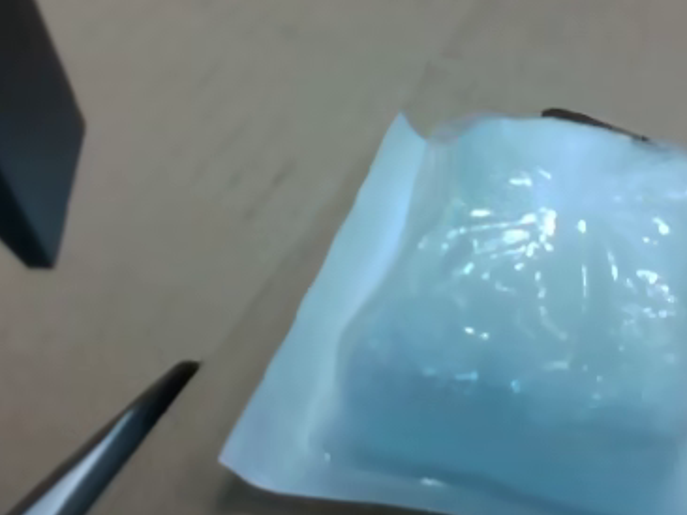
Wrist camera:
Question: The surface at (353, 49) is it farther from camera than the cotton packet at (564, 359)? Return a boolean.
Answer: true

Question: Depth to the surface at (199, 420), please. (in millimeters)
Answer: 173

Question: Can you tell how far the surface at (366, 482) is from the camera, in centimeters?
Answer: 16.2

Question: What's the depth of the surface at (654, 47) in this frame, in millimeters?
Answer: 225

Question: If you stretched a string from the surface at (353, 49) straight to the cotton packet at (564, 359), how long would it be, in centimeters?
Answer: 9.9

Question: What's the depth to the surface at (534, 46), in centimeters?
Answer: 22.6

